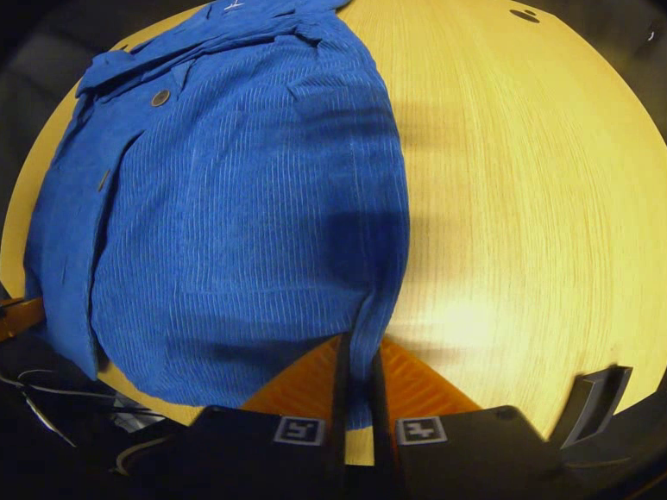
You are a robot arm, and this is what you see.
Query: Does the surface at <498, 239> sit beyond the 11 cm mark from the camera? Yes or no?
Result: yes
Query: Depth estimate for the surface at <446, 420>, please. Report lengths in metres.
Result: 0.066 m
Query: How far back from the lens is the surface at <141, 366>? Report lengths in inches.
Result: 5.4 in
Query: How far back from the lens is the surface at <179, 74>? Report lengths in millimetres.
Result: 193 mm
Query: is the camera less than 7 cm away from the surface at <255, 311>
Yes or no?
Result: no
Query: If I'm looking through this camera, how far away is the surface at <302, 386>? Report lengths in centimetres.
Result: 9.7 cm
